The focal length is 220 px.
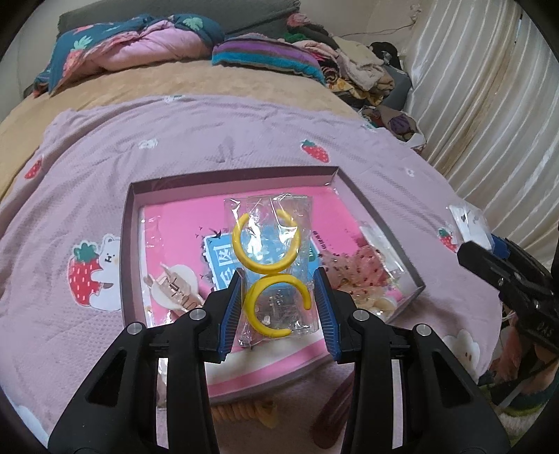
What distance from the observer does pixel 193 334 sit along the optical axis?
6.5 cm

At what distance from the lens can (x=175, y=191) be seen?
0.238m

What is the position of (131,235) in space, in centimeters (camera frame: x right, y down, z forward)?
(-15.2, 1.3, 18.4)

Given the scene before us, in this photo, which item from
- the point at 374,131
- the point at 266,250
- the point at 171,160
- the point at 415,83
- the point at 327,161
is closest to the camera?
the point at 266,250

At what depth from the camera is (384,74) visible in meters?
1.325

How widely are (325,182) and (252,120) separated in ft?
0.731

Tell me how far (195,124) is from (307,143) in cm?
23.0

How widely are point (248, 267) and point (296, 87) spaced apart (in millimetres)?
883

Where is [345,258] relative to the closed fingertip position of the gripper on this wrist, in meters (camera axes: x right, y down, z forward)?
(0.069, 0.002, 0.081)

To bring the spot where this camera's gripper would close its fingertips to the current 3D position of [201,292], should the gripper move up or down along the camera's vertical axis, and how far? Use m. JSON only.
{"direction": "down", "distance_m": 0.031}

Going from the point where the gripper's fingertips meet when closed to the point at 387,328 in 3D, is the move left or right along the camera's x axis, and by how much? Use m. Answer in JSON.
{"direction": "right", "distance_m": 0.041}

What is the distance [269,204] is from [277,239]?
0.020 m

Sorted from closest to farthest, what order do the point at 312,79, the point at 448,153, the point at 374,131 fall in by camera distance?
the point at 374,131
the point at 312,79
the point at 448,153

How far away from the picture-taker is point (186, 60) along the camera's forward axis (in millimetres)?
814

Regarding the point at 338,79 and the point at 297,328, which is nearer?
the point at 297,328

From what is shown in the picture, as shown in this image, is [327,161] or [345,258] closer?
[345,258]

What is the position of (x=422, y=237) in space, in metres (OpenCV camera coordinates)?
(0.263, 0.026, 0.331)

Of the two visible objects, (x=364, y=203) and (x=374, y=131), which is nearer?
(x=364, y=203)

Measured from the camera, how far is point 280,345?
174 mm

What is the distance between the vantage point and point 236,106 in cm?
46.0

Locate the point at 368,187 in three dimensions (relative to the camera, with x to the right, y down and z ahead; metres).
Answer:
(0.166, -0.066, 0.373)

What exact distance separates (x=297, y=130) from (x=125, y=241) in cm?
41.0

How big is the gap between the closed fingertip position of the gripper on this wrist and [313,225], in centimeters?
16.0

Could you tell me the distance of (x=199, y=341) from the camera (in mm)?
65

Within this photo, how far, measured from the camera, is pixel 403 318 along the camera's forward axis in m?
0.219

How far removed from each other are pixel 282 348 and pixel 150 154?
0.322m

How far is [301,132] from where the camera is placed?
448 millimetres
